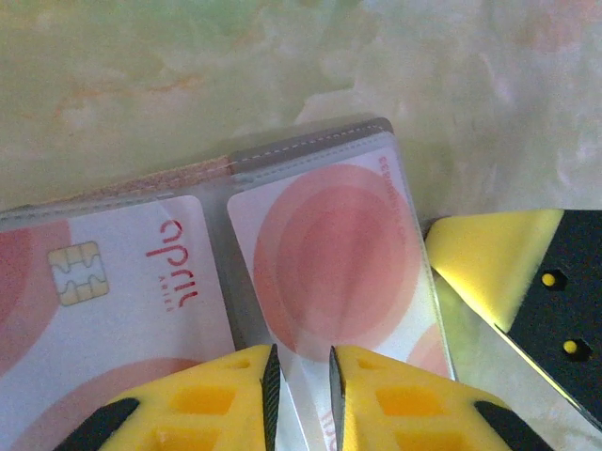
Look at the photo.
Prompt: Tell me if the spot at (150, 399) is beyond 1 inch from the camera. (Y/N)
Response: Y

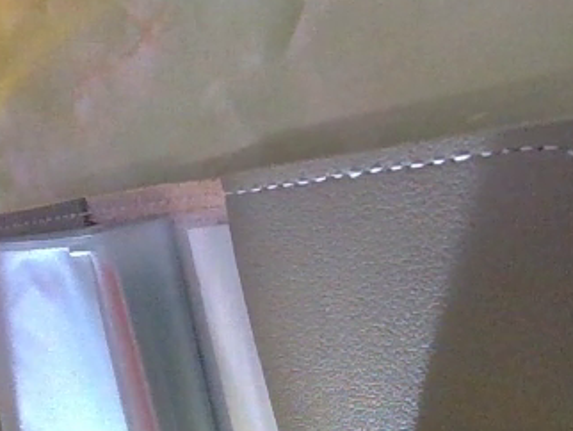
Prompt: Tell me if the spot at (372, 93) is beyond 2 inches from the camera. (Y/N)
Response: Y

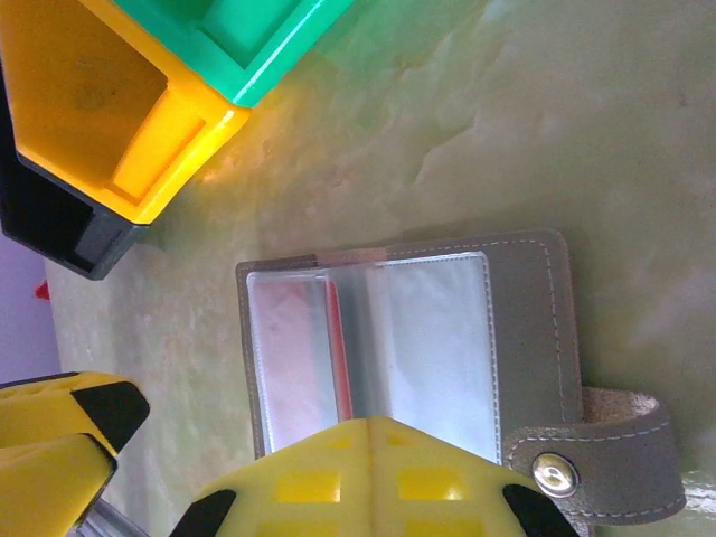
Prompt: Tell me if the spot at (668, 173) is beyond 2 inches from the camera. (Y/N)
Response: Y

